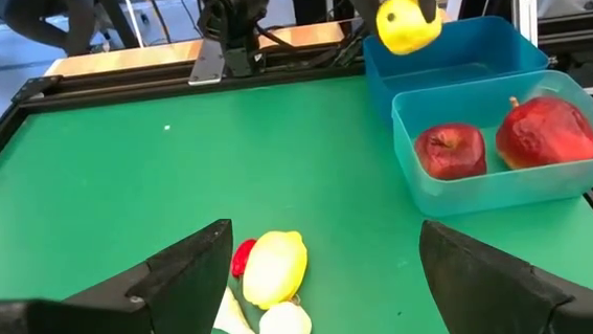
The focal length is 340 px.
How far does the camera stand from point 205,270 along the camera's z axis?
79 mm

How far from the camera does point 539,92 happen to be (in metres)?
0.370

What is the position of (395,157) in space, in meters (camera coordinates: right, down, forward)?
(0.117, -0.011, 0.399)

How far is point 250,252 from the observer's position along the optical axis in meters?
0.295

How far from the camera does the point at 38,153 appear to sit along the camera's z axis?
49.4cm

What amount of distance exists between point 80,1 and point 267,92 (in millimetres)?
2338

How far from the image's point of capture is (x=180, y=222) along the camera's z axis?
0.378 meters

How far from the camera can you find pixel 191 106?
51.7 cm

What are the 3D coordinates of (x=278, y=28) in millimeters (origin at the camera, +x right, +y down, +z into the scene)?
(-33, -258, 638)

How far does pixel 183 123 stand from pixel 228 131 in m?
0.076

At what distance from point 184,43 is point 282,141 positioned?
13.42 inches

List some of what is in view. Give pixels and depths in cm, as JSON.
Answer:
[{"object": "lemon", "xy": [273, 267], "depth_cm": 27.7}]

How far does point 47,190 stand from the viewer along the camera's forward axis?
0.440 meters

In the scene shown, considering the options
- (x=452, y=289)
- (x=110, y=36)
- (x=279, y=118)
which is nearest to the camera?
(x=452, y=289)

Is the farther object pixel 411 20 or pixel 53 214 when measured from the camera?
pixel 53 214

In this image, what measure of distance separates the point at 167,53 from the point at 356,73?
1.145 ft

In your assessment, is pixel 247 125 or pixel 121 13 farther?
pixel 121 13

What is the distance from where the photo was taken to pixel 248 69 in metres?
0.509
